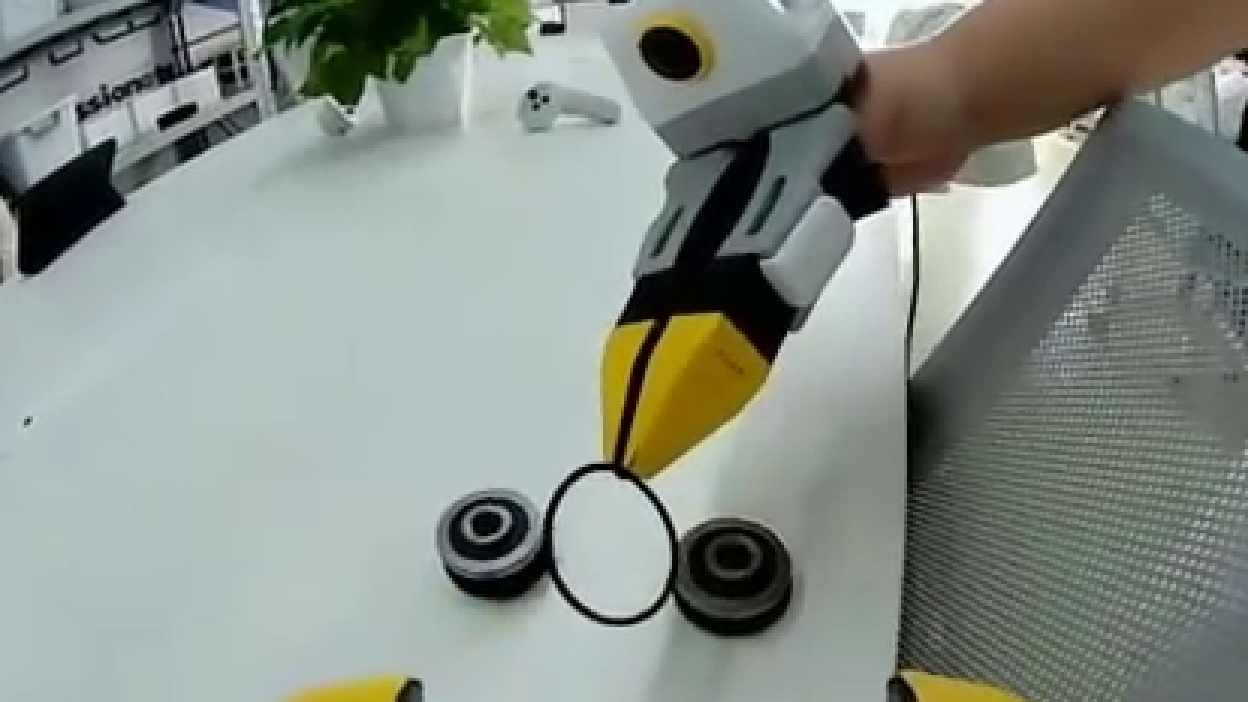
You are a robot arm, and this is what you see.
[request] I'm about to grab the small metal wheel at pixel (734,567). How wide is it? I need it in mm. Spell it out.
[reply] forty millimetres
